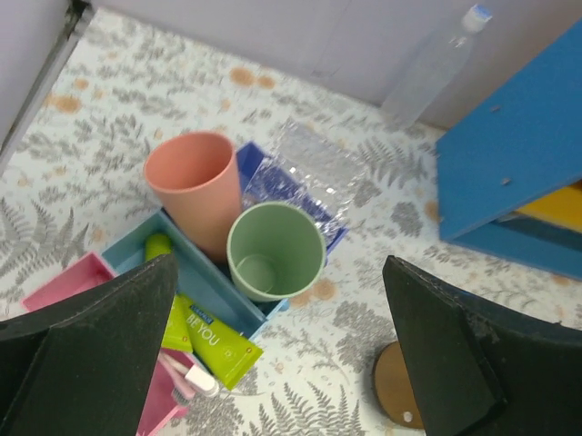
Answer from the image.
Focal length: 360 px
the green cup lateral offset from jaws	left 8mm
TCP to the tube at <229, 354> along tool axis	36mm
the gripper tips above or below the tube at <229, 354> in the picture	above
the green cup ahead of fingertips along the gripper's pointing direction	148mm
